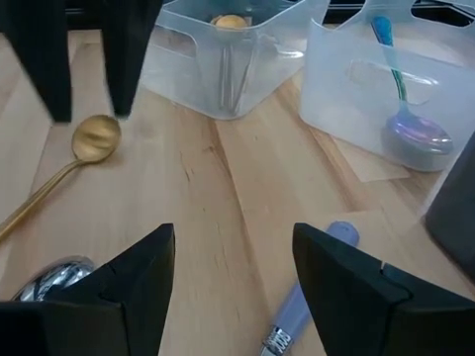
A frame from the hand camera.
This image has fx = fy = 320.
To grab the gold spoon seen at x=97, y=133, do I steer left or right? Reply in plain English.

The gold spoon seen at x=97, y=133 is positioned to the gripper's left.

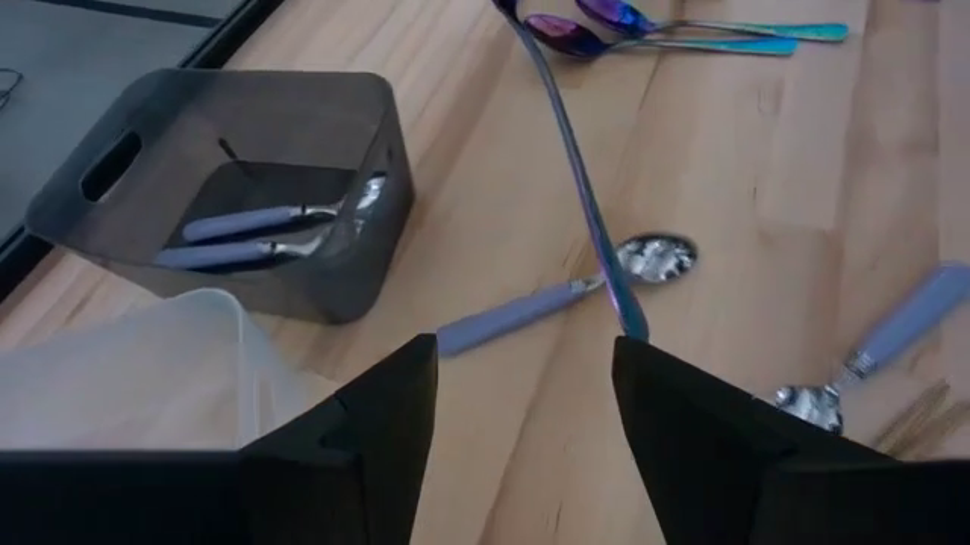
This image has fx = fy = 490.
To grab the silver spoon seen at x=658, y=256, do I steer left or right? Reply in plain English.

The silver spoon seen at x=658, y=256 is positioned to the gripper's right.

